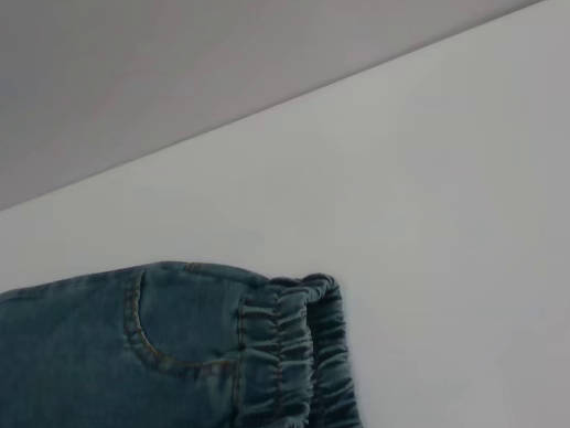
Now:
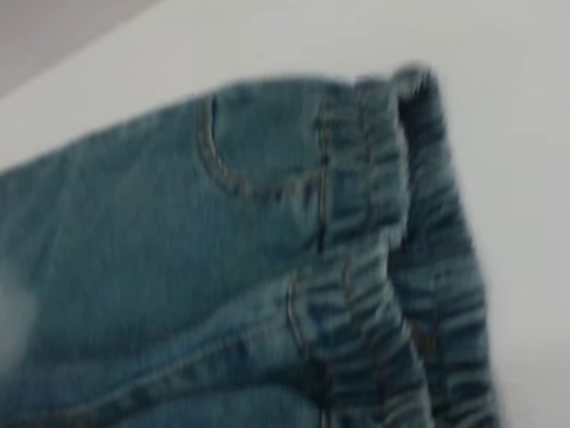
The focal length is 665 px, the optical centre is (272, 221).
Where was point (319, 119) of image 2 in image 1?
[238, 311]
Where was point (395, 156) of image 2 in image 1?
[302, 353]
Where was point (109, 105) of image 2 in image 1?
[38, 263]
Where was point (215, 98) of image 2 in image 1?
[144, 276]
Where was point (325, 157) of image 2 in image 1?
[242, 345]
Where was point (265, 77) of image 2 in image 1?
[191, 261]
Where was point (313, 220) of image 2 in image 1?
[227, 401]
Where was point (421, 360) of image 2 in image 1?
out of view
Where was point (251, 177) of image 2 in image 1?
[172, 353]
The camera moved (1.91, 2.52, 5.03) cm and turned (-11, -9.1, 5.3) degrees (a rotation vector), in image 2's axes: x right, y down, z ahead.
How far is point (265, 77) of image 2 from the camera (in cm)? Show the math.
Match in image 1: (191, 261)
Lens distortion: small
Corrected for the turn = (191, 261) rotated by (11, 9.1, -5.3) degrees = (295, 135)
Parallax in y = 135 - 77 = 58 px
Pixels from centre = 135 - 221 = -86 px
Depth = (focal length * move down - pixels from centre * move ahead) / parallax = (665 * 2.52 - (-86) * 5.03) / 58 = (1675.8 - (-432.58)) / 58 = 2108.38 / 58 = 36.4 cm
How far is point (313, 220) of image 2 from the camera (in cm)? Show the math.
Match in image 1: (227, 401)
Lens distortion: small
Corrected for the turn = (227, 401) rotated by (11, 9.1, -5.3) degrees = (343, 268)
Parallax in y = 268 - 220 = 48 px
Pixels from centre = 268 - 221 = 47 px
Depth = (focal length * move down - pixels from centre * move ahead) / parallax = (665 * 2.52 - 47 * 5.03) / 48 = (1675.8 - 236.41) / 48 = 1439.39 / 48 = 30.0 cm
